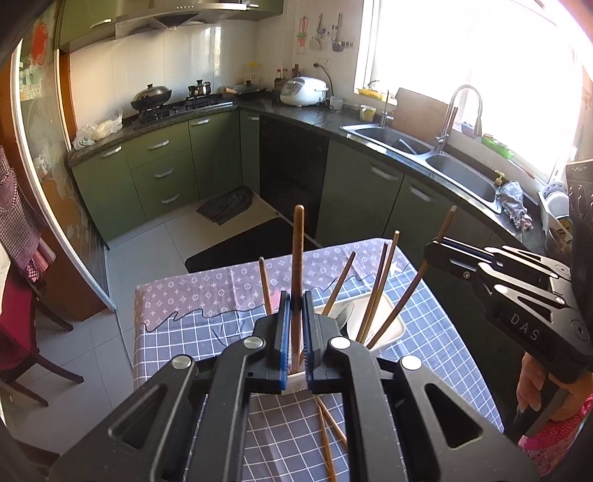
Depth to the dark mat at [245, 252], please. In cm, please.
~144.1 cm
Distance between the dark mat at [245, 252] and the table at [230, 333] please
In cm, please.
~111.4 cm
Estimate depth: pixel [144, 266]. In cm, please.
~128.9 cm
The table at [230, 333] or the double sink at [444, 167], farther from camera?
the double sink
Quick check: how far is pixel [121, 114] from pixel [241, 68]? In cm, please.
~117.9 cm
